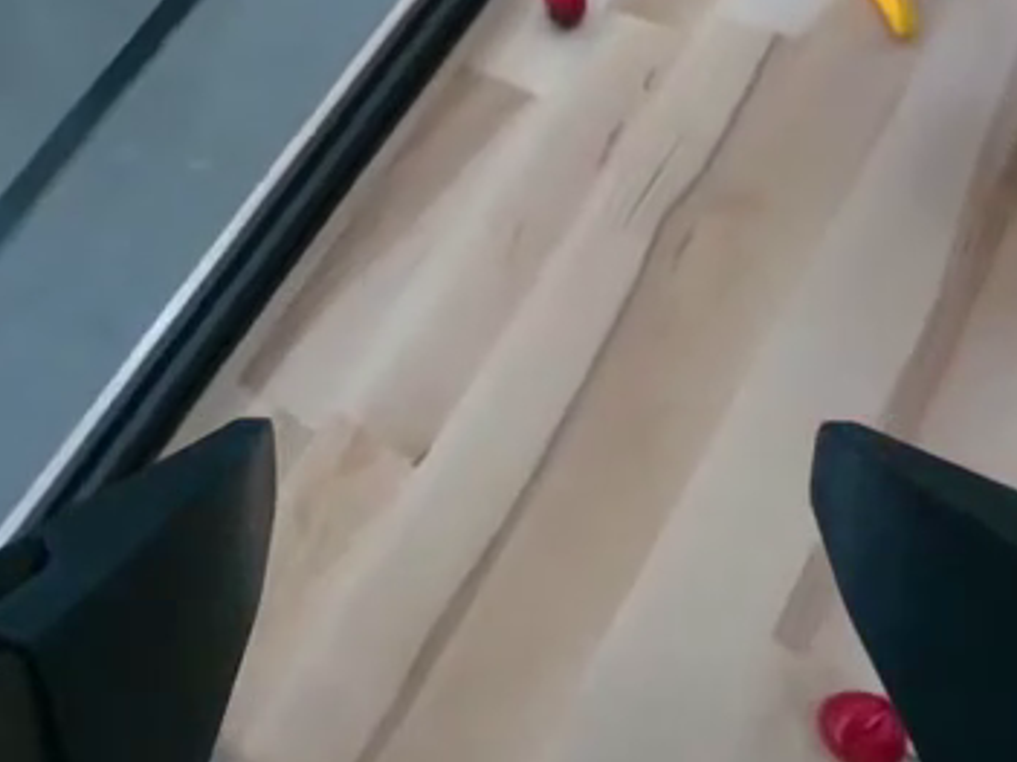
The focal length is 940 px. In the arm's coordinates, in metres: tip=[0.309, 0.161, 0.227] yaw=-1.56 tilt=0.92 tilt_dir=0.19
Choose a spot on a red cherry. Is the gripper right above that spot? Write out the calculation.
Red cherry: at (856, 722)
Going straight down, the gripper lands at: (654, 715)
Offset right in the image: about 0.057 m
Offset up in the image: about -0.007 m
Image right, in the arm's axes = (cos(yaw), sin(yaw)) = (cos(-1.56), sin(-1.56)) = (0.011, -1.000)
Image up, in the arm's axes = (-sin(yaw), cos(yaw)) = (1.000, 0.011)
Move = offset right * image right + offset up * image up = 0.057 * (0.011, -1.000) + (-0.007) * (1.000, 0.011) = (-0.006, -0.057) m
New position = tip + move = (0.309, 0.161) + (-0.006, -0.057) = (0.303, 0.104) m
Length of the move = sqrt((-0.006)^2 + (-0.057)^2) = 0.057 m
Lined up (within 0.02 m)? 0.057 >= 0.02, so no
